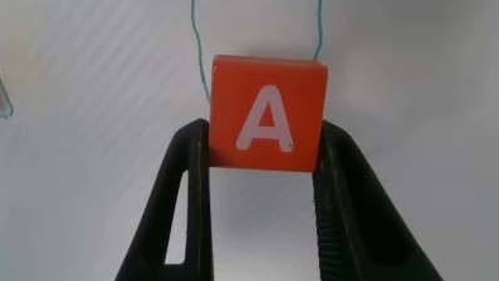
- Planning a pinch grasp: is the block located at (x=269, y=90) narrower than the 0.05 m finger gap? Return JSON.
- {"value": true}
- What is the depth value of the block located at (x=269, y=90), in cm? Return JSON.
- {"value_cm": 10.7}
